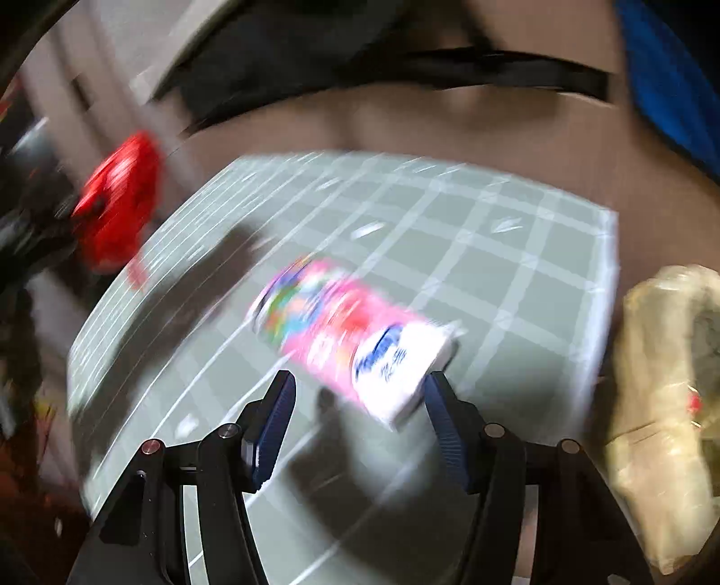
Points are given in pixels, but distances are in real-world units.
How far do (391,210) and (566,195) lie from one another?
157mm

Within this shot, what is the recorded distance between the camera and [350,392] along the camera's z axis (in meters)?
0.126

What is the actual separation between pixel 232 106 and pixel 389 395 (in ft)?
1.614

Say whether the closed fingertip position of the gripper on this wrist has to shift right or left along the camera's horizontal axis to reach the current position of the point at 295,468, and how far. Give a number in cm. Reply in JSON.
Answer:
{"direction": "left", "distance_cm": 3.3}

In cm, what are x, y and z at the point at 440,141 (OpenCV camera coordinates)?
(8.1, -16.1, 23.1)

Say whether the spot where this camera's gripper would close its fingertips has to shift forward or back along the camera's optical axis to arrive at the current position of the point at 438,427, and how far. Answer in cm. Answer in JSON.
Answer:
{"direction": "back", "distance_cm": 3.7}

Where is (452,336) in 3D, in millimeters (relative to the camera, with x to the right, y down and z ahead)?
(50, 17, 142)

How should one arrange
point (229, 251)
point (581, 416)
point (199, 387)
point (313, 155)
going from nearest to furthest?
point (581, 416), point (199, 387), point (229, 251), point (313, 155)

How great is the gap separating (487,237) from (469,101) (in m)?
0.130

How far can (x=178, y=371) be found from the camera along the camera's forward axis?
0.180 metres

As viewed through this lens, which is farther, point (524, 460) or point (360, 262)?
point (360, 262)

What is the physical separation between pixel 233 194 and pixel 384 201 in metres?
0.256

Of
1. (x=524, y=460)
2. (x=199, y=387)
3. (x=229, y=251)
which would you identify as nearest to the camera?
(x=524, y=460)

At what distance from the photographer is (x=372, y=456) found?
0.379ft

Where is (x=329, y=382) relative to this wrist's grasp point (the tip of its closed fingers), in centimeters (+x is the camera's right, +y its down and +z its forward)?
(-1.6, 0.3, 0.8)

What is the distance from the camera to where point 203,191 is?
428 millimetres

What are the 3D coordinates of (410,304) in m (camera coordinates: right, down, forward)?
(0.030, 0.000, 0.161)

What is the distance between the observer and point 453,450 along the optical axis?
73 mm

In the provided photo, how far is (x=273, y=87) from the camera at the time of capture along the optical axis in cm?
26.5

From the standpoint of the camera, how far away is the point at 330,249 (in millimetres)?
211

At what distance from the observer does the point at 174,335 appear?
0.679 ft

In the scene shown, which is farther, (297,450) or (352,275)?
(352,275)

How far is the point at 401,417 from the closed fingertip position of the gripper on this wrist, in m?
0.026

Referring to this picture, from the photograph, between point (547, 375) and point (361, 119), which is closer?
point (547, 375)

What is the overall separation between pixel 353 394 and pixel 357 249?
11.4cm

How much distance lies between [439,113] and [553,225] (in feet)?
0.478

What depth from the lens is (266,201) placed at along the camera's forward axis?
301mm
